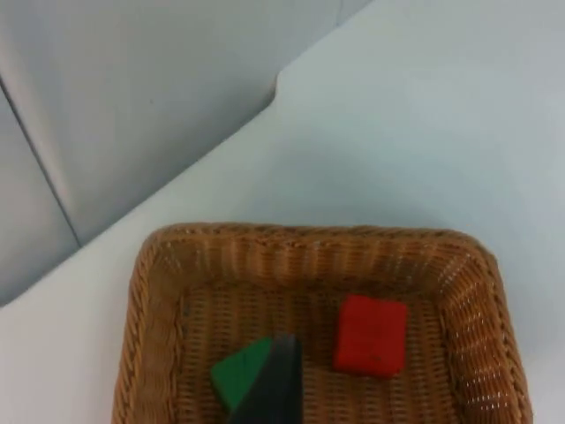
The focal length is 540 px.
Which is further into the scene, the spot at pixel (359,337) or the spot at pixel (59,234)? spot at pixel (59,234)
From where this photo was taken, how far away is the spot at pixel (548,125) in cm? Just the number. 62.2
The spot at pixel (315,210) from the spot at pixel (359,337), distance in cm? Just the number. 16.3
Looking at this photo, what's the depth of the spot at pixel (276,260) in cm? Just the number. 46.2
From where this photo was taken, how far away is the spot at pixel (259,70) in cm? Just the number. 59.5
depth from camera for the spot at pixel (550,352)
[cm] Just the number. 48.6
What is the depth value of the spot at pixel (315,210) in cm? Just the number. 53.8
